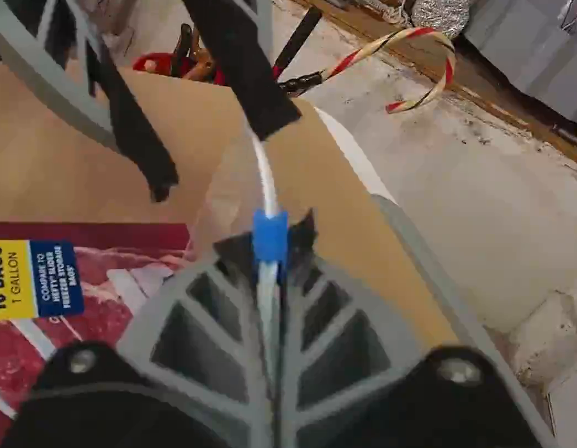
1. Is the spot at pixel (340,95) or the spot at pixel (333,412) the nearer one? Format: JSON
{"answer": "spot at pixel (333,412)"}
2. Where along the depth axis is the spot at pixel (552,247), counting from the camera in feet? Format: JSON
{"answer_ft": 4.8}
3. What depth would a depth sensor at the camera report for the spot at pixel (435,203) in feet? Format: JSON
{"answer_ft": 4.7}
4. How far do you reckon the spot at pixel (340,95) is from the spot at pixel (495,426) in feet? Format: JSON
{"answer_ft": 4.2}
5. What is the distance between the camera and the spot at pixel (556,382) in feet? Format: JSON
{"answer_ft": 5.0}
